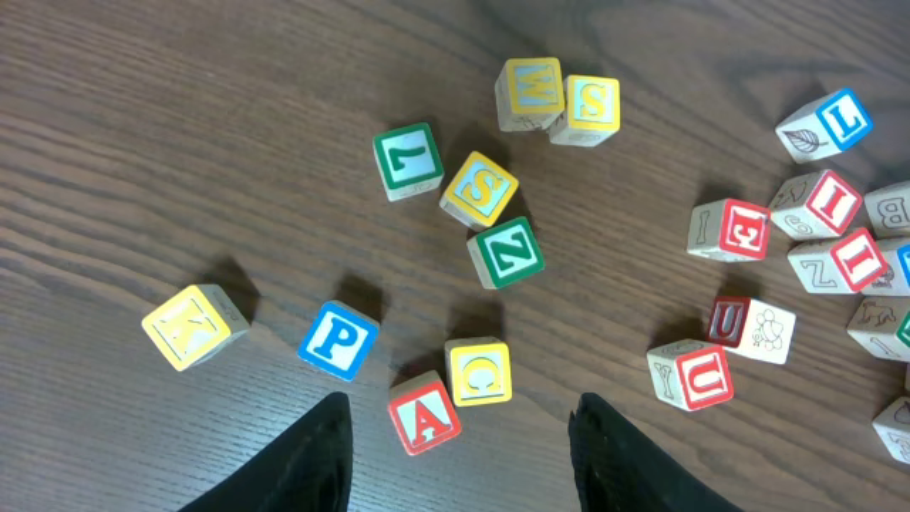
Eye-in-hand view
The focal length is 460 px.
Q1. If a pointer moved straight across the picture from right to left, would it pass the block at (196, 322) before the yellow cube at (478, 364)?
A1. No

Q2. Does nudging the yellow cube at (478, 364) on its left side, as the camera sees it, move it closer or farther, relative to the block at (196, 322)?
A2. Farther

